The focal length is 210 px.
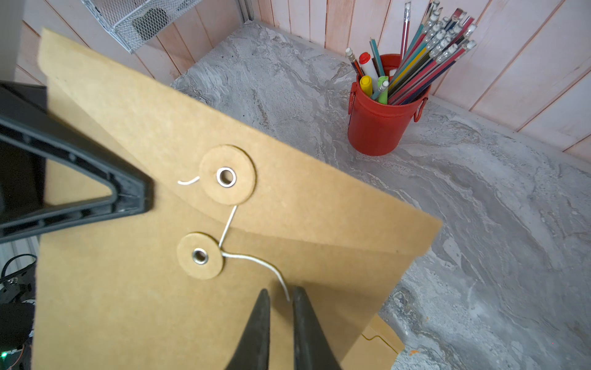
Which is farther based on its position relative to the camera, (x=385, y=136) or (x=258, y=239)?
(x=385, y=136)

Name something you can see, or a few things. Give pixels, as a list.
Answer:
- string [256,260]

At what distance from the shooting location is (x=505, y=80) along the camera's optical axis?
13.47 inches

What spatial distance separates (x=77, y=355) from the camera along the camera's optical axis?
0.132 metres

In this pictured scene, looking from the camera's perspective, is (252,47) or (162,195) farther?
(252,47)

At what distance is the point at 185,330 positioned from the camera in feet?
0.378

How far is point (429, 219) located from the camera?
0.279 feet

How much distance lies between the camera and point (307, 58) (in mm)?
510

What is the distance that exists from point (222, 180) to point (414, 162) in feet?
1.220

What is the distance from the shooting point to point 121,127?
8.9 cm

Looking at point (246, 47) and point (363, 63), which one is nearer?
point (363, 63)

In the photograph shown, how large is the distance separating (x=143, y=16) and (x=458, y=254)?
661 millimetres

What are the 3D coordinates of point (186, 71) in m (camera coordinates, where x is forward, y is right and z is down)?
(0.572, -0.269, -0.286)

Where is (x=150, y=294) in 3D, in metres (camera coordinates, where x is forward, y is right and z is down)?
(0.113, -0.073, 0.057)

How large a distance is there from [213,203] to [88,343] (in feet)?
0.421

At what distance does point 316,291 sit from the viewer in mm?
98

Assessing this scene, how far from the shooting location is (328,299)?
0.322 ft

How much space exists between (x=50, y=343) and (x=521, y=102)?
0.631 meters
